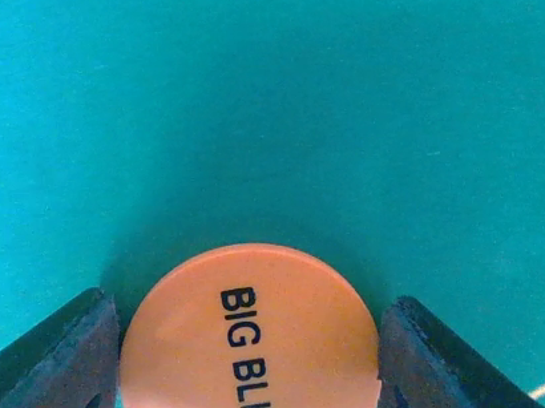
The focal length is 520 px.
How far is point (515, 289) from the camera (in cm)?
9.9
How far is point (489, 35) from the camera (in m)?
0.092
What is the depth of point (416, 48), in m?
0.092
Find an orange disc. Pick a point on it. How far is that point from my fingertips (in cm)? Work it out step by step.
Where the fingertips would meet: at (255, 323), depth ≈ 9.5 cm
Orange disc: at (250, 351), depth ≈ 9.2 cm
Forward = object depth - fingertip depth = 9.2 - 9.5 = -0.3 cm
Right of the fingertips ≈ -0.1 cm
Down from the fingertips ≈ 0.4 cm
Straight-line distance = √(forward² + right² + down²) = √((-0.3)² + (-0.1)² + 0.4²) = 0.5 cm
